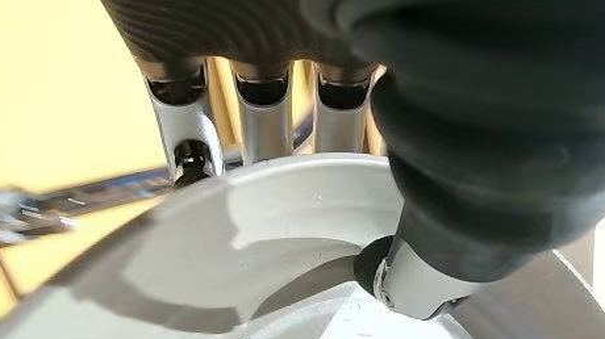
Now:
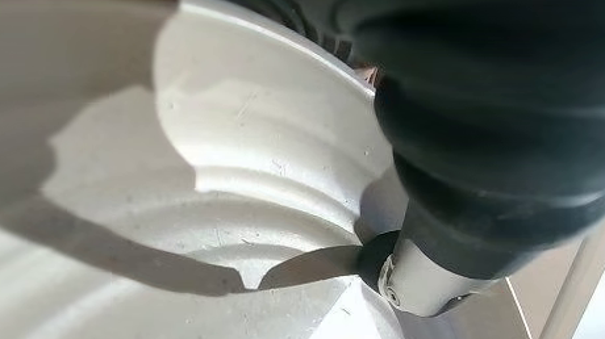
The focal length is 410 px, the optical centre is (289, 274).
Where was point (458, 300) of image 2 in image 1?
on the gripper
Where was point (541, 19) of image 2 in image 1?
on the gripper
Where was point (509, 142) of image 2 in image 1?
on the gripper
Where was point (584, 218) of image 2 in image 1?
on the gripper
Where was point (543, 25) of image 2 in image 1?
on the gripper
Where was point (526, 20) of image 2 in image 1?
on the gripper
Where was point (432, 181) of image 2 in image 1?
on the gripper
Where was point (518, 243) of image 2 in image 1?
on the gripper
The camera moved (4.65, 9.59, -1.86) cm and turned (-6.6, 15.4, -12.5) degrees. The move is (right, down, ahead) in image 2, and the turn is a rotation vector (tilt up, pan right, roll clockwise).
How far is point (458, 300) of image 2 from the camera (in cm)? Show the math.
Same point in image 1: it moves with the camera, so can't triangulate
Depth ≈ 10.1 cm
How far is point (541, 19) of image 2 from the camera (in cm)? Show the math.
Same point in image 1: it moves with the camera, so can't triangulate
Depth ≈ 4.6 cm
